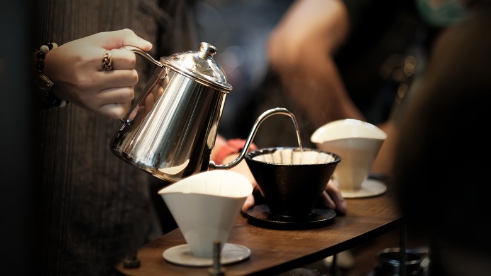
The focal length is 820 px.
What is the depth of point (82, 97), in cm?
101.8
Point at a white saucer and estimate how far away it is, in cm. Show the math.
Location: (196, 261)
Edge pixels: (163, 256), (250, 254)
Apparent size = sqrt((250 - 163)^2 + (256 - 254)^2) = 87 px
True size: about 9.9 cm
Distance = focal length * true size / apparent size = 820 * 9.9 / 87 = 93.3 cm
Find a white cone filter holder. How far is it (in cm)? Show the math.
Location: (206, 212)
Edge pixels: (185, 263), (221, 171)
Apparent size = sqrt((221 - 185)^2 + (263 - 171)^2) = 99 px
True size: about 11.1 cm
Distance = focal length * true size / apparent size = 820 * 11.1 / 99 = 91.9 cm
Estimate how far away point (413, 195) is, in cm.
86.3
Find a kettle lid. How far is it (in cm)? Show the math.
Location: (200, 65)
Edge pixels: (162, 57), (231, 86)
Apparent size = sqrt((231 - 162)^2 + (86 - 57)^2) = 75 px
True size: about 9.3 cm
Distance = focal length * true size / apparent size = 820 * 9.3 / 75 = 101.7 cm
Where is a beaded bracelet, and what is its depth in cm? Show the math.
Location: (46, 80)
Edge pixels: (41, 45), (51, 106)
Apparent size = sqrt((51 - 41)^2 + (106 - 45)^2) = 62 px
True size: about 7.8 cm
Distance = focal length * true size / apparent size = 820 * 7.8 / 62 = 103.2 cm
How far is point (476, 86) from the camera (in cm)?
80.9
